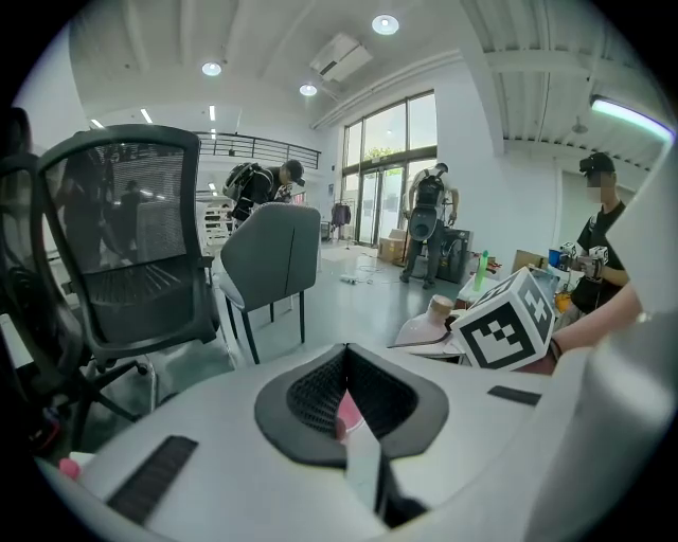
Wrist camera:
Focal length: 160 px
Query: Please tell me the depth of the spot at (259, 287) as seen from the camera. Round it.
Result: approximately 0.56m
Query: What's the front-to-back distance from the spot at (199, 259) to the spot at (367, 140), relative to the camera? Round it.
Result: approximately 3.69m
Query: Length of the straight line joining the spot at (371, 123) and the spot at (367, 140)? Round it.
Result: approximately 0.57m
Query: What's the depth to the spot at (380, 177)? Round it.
Result: approximately 4.10m
Query: depth check: the spot at (371, 123) beyond the spot at (318, 222)? (yes/no)
Result: yes
